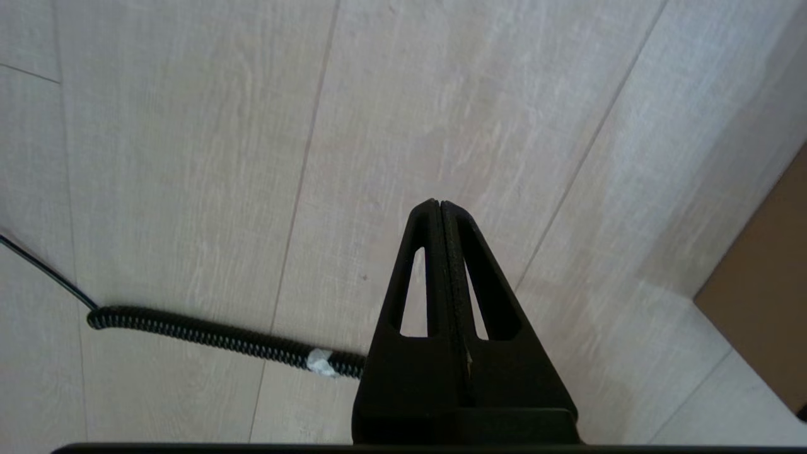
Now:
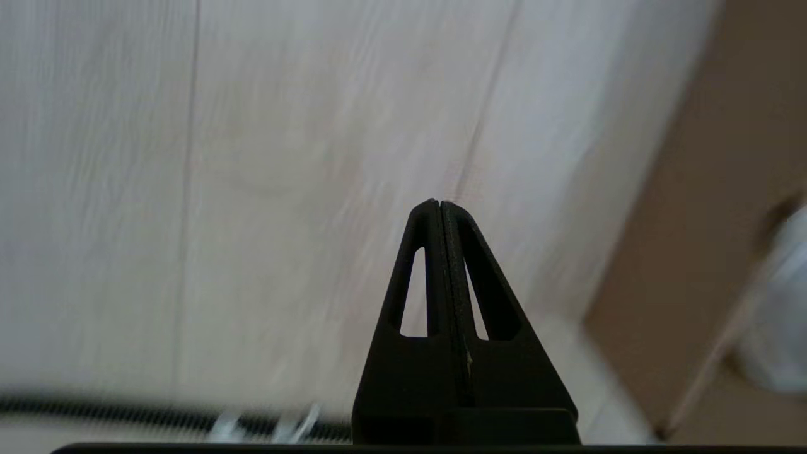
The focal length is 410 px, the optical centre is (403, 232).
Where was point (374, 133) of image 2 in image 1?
[512, 76]
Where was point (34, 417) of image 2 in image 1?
[145, 334]
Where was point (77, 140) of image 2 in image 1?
[215, 63]
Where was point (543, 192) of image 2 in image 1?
[680, 154]
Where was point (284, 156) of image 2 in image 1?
[415, 94]
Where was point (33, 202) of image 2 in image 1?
[165, 124]
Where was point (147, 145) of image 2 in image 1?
[280, 74]
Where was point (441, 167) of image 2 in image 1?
[576, 118]
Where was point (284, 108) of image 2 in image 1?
[424, 42]
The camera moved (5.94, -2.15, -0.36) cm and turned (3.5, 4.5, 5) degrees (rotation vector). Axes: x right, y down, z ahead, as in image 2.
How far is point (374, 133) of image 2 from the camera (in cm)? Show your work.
Match in image 1: (512, 76)
Lens distortion: small
Without the rotation = (512, 76) rotated by (-3.5, -4.5, -5) degrees = (464, 99)
Parallax in x = 464 - 374 = 90 px
Pixels from centre = 464 - 403 = 61 px
Depth = (focal length * move right - pixels from centre * move ahead) / parallax = (410 * 5.94 - 61 * (-0.36)) / 90 = (2435.4 - (-21.96)) / 90 = 2457.36 / 90 = 27.3 cm
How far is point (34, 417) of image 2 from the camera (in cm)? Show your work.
Match in image 1: (145, 334)
Lens distortion: small
Without the rotation = (145, 334) rotated by (-3.5, -4.5, -5) degrees = (104, 393)
Parallax in x = 104 - 34 = 70 px
Pixels from centre = 104 - 403 = -299 px
Depth = (focal length * move right - pixels from centre * move ahead) / parallax = (410 * 5.94 - (-299) * (-0.36)) / 70 = (2435.4 - 107.64) / 70 = 2327.76 / 70 = 33.3 cm
